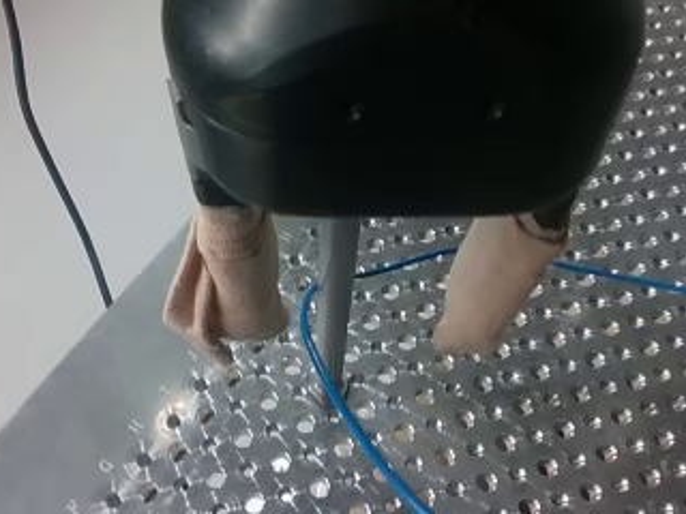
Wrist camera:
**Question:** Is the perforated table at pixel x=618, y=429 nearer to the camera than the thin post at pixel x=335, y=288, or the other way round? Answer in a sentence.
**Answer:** Measured from the camera, the closer of the thin post at pixel x=335, y=288 and the perforated table at pixel x=618, y=429 is the thin post.

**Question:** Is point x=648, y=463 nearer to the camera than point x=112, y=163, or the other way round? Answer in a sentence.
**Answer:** Measured from the camera, the closer of point x=112, y=163 and point x=648, y=463 is point x=648, y=463.

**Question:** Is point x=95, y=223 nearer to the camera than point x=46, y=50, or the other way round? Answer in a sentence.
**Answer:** Measured from the camera, the closer of point x=46, y=50 and point x=95, y=223 is point x=95, y=223.

